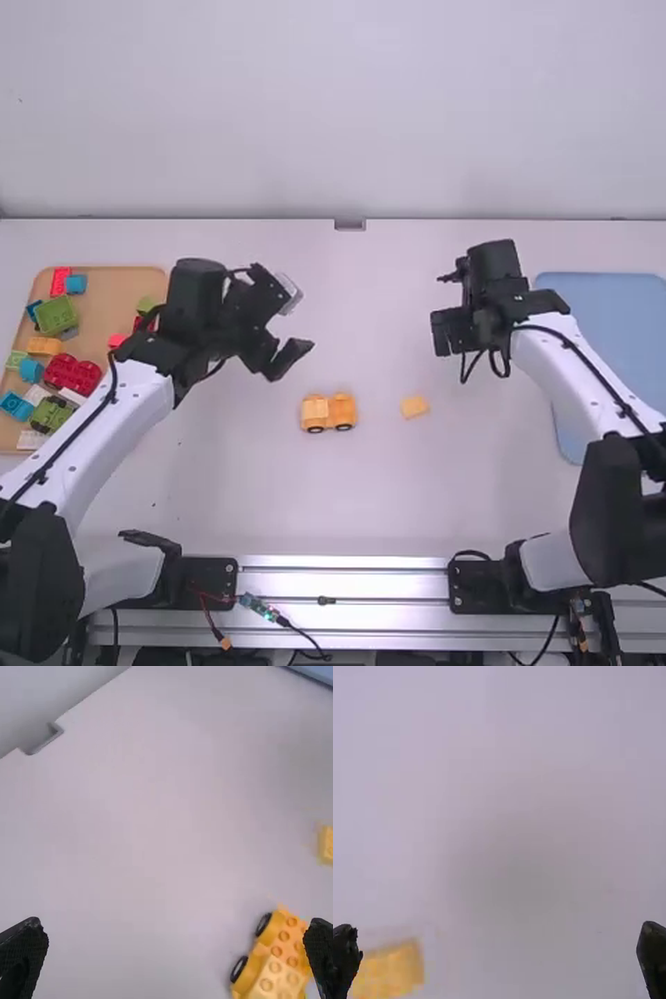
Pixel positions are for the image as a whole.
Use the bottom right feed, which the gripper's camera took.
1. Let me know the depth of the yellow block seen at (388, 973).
221 millimetres
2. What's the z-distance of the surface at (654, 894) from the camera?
227 millimetres
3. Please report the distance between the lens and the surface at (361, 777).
219 millimetres
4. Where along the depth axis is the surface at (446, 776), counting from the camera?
221 millimetres
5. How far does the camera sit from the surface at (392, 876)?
220 millimetres
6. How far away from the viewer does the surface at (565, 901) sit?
225 millimetres
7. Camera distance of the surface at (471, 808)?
222 millimetres
